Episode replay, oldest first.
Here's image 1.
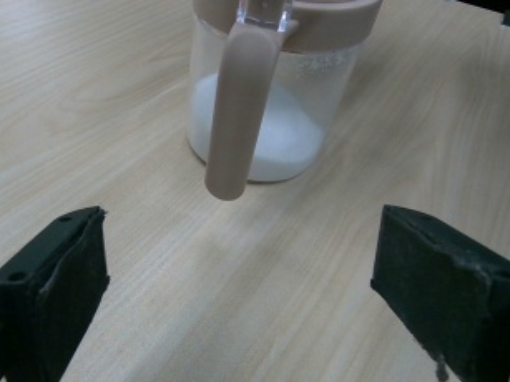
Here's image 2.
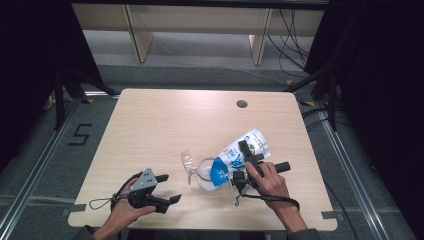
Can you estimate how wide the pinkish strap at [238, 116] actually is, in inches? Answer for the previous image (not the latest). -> 0.7 inches
